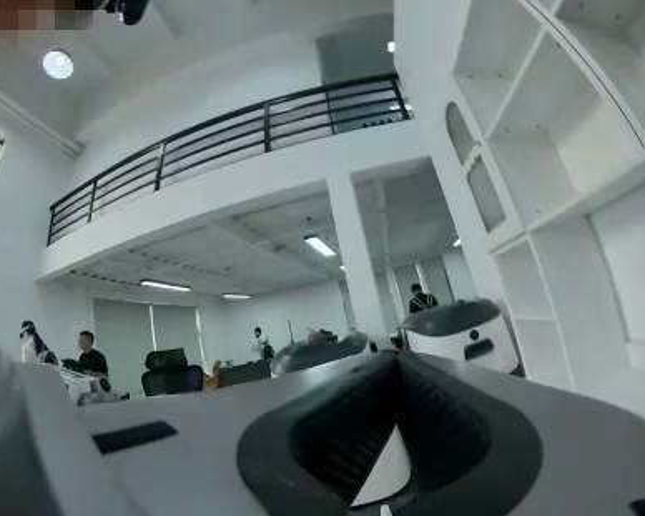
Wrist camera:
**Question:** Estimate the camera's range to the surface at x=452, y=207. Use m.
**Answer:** 1.793 meters.

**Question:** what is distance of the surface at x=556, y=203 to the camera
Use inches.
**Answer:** 20.3 inches.

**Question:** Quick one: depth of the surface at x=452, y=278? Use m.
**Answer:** 6.283 meters.

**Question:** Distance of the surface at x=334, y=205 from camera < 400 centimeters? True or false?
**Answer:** True.

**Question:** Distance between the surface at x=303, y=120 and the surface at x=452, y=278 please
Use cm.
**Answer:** 569.7 centimeters.

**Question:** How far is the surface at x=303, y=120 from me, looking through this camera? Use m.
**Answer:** 2.660 meters.

